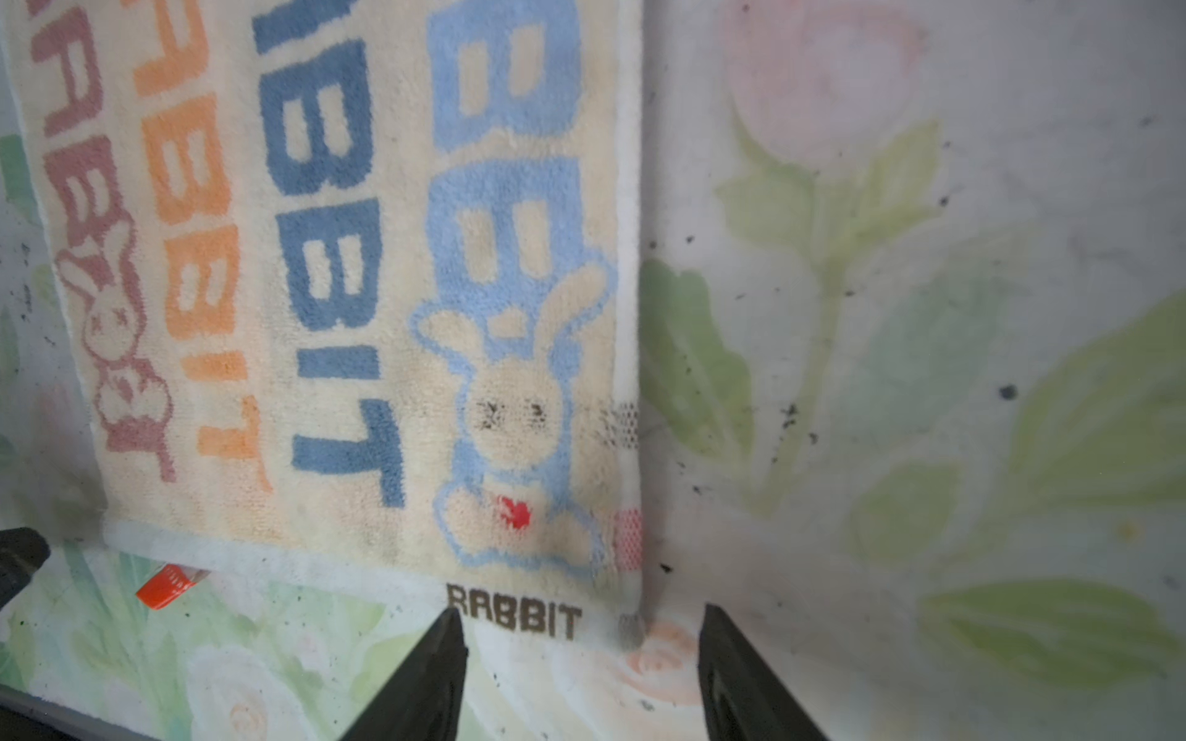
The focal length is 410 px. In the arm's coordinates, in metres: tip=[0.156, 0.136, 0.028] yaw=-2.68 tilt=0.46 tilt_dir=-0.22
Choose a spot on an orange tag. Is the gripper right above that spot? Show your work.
Orange tag: at (170, 582)
Spot straight below the gripper: (603, 577)
Error right in the picture ≈ -0.196 m
Error up in the picture ≈ -0.042 m
Picture right, in the arm's axes = (cos(yaw), sin(yaw)) = (cos(-2.68), sin(-2.68)) = (-0.895, -0.445)
Picture up, in the arm's axes = (-sin(yaw), cos(yaw)) = (0.445, -0.895)
Move = error right · picture right + error up · picture up = -0.196 · (-0.895, -0.445) + (-0.042) · (0.445, -0.895) = (0.157, 0.125) m
New position = tip + move = (0.156, 0.136) + (0.157, 0.125) = (0.313, 0.261) m
Distance to move = √(0.157² + 0.125²) = 0.201 m
Lined up (within 0.02 m)? 0.201 ≥ 0.02, so no
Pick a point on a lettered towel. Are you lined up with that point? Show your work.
Lettered towel: at (340, 186)
Spot straight below the gripper: (603, 577)
Error right in the picture ≈ -0.082 m
Error up in the picture ≈ 0.101 m
Picture right, in the arm's axes = (cos(yaw), sin(yaw)) = (cos(-2.68), sin(-2.68)) = (-0.895, -0.445)
Picture up, in the arm's axes = (-sin(yaw), cos(yaw)) = (0.445, -0.895)
Move = error right · picture right + error up · picture up = -0.082 · (-0.895, -0.445) + 0.101 · (0.445, -0.895) = (0.118, -0.054) m
New position = tip + move = (0.156, 0.136) + (0.118, -0.054) = (0.274, 0.082) m
Distance to move = √(0.118² + (-0.054)²) = 0.130 m
Lined up (within 0.02 m)? 0.130 ≥ 0.02, so no
